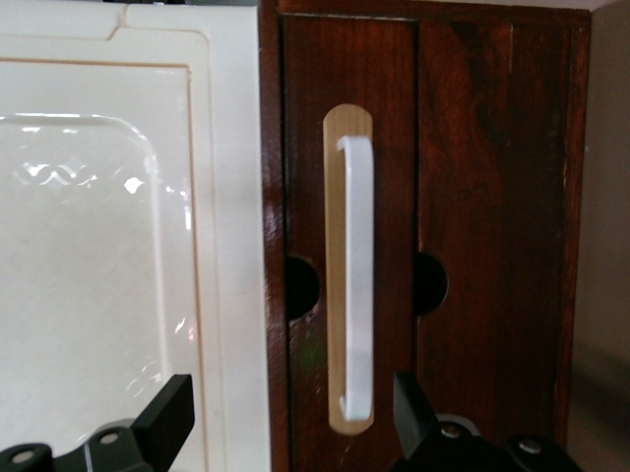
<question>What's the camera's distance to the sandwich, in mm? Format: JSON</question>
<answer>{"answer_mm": null}</answer>
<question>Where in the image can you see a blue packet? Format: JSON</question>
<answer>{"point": null}</answer>
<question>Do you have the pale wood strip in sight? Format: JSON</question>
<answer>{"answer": true}</answer>
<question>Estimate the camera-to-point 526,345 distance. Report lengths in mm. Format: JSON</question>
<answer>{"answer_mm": 255}</answer>
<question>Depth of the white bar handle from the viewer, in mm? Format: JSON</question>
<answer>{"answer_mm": 207}</answer>
